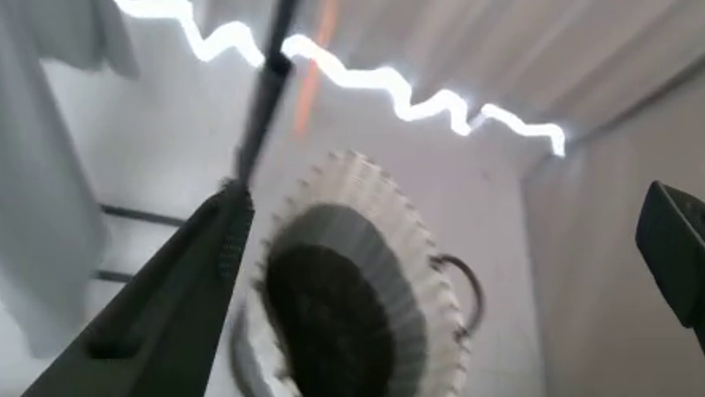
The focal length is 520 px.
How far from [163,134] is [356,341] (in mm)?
646

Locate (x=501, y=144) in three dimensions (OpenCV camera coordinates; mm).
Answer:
(475, -176, 1619)

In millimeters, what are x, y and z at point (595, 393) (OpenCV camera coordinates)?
(601, 483, 1212)

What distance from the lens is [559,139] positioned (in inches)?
66.69

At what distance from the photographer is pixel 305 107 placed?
1.390 meters

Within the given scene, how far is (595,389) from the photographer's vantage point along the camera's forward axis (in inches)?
47.79

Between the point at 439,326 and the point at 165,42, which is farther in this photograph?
the point at 165,42

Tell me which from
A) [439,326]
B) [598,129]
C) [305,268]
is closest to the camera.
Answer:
[439,326]

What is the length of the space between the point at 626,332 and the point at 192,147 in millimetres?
1119

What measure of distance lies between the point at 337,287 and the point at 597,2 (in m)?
0.902

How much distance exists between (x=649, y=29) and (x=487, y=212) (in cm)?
64.3

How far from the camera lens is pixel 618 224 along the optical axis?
1.265 m

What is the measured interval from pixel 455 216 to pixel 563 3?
61.5 centimetres

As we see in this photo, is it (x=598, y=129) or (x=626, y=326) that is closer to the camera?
(x=626, y=326)

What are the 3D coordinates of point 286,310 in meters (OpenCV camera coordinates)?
(-0.147, 0.247, 1.162)

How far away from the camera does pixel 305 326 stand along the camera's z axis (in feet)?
3.861

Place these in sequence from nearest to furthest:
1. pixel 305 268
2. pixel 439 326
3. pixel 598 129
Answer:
pixel 439 326 < pixel 305 268 < pixel 598 129

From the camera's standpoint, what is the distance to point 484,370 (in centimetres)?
130.3

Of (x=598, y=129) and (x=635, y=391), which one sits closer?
(x=635, y=391)

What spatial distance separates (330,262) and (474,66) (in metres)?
0.693

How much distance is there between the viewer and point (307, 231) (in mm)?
1065

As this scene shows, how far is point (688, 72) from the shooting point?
1.282 meters

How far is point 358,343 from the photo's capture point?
3.782ft
